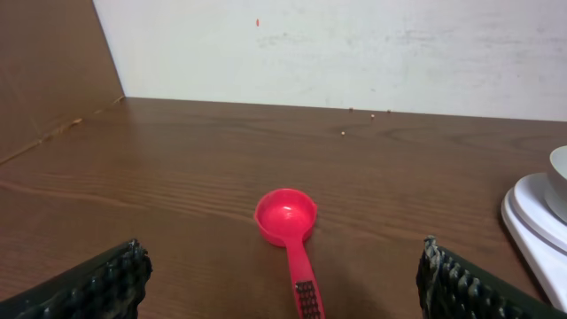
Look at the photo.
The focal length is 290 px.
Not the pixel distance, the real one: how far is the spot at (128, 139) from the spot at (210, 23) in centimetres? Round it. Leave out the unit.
28

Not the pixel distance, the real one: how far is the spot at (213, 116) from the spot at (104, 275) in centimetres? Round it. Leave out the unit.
54

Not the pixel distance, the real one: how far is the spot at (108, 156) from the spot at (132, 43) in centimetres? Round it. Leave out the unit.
30

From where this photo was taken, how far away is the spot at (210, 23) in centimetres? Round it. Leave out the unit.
57

